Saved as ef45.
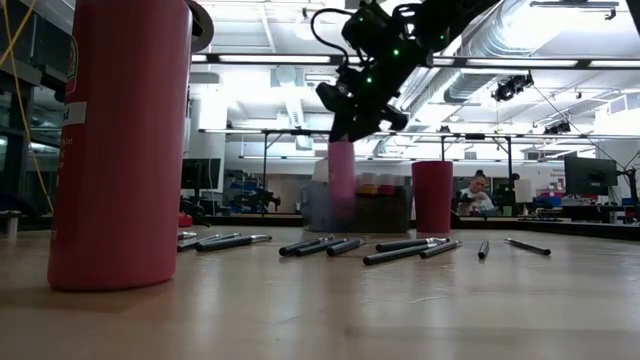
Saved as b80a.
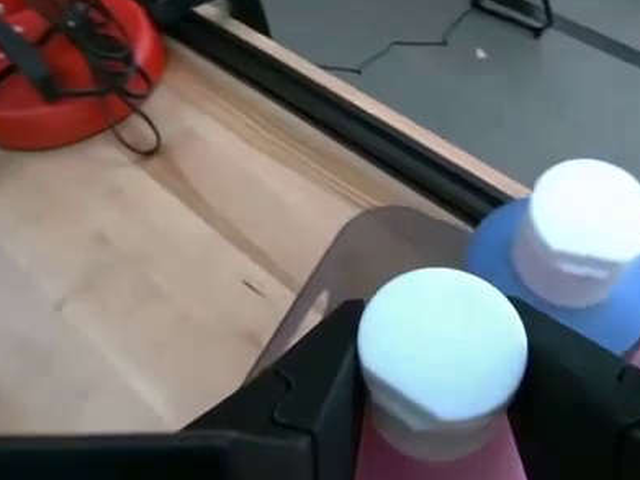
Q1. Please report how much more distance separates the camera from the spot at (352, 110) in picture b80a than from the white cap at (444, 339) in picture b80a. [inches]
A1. 10.4

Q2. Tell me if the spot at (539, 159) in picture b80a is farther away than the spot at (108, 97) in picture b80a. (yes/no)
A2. Yes

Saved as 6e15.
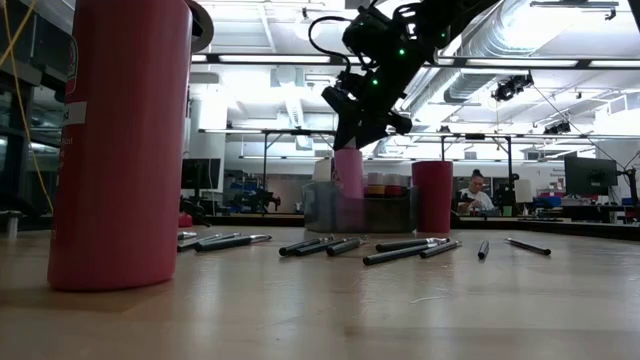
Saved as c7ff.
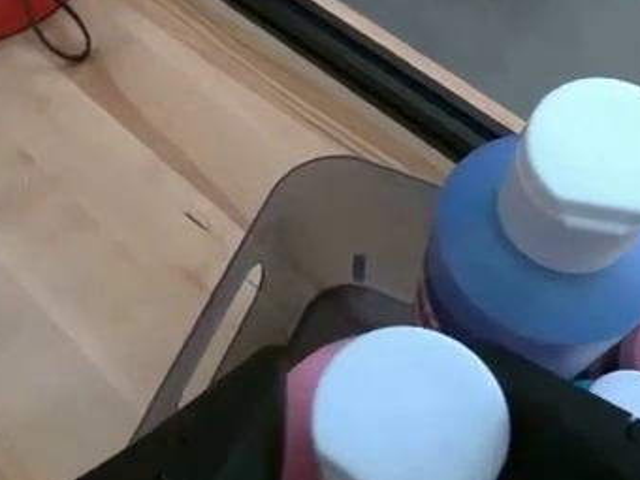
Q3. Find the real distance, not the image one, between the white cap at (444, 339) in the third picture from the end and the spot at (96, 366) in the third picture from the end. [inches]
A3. 10.0

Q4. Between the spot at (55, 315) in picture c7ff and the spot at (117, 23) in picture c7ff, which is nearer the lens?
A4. spot at (55, 315) in picture c7ff

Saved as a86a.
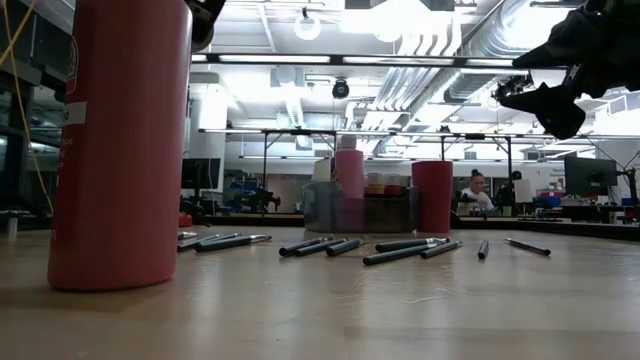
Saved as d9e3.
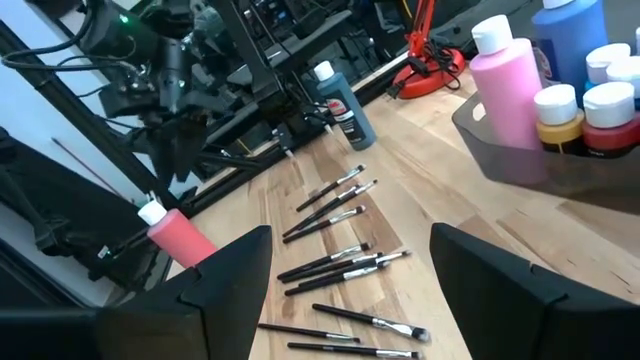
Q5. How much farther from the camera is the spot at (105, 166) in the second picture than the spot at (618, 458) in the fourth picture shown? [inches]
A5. 11.9

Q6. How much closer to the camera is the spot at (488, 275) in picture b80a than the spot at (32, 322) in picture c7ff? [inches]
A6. 5.6

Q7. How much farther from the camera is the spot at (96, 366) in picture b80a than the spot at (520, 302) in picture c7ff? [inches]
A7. 6.9

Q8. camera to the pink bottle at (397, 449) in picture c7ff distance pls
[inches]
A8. 3.2

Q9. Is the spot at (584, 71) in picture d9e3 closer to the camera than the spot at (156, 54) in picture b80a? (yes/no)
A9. Yes

